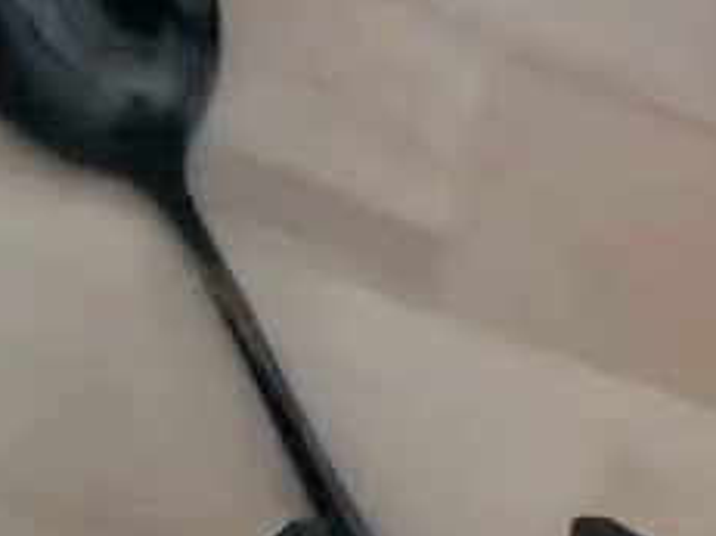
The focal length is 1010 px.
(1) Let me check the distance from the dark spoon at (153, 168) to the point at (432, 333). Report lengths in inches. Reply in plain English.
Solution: Around 2.0 inches.
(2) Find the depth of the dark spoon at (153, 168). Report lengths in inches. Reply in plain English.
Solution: Its depth is about 6.1 inches.
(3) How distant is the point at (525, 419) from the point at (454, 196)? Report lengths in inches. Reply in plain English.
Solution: Close to 1.6 inches.
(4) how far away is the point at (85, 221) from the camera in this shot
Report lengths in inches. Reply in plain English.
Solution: The depth is 6.0 inches.
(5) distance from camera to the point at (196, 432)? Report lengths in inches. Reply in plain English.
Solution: That's 6.1 inches.
